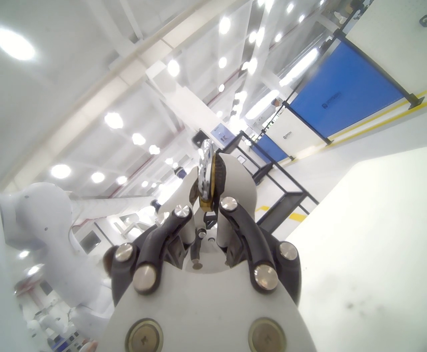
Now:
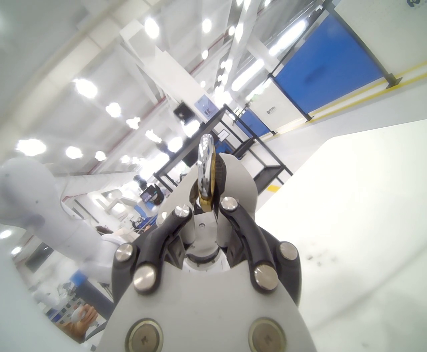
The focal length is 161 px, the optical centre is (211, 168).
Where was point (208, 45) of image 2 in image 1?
[224, 79]
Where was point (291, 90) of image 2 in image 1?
[307, 115]
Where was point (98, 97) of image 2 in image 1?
[124, 128]
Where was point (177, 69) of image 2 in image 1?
[196, 101]
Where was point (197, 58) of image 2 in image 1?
[214, 92]
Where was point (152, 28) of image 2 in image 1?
[173, 67]
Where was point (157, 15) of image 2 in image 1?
[179, 56]
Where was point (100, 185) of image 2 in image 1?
[119, 209]
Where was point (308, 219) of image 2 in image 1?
[343, 257]
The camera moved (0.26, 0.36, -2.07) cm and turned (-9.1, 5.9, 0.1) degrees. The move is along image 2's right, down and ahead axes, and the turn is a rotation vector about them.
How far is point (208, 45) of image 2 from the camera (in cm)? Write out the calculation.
In image 1: (224, 79)
Lens distortion: too large to triangulate
Depth by eye: about 435.4 cm
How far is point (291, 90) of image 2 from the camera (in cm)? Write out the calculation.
In image 1: (307, 115)
Lens distortion: small
With the camera's turn undone = (307, 115) rotated by (9.1, -5.9, -0.1) degrees = (291, 89)
Shift in y = 89 - 90 = -1 px, too small to triangulate
Depth by eye: about 278.0 cm
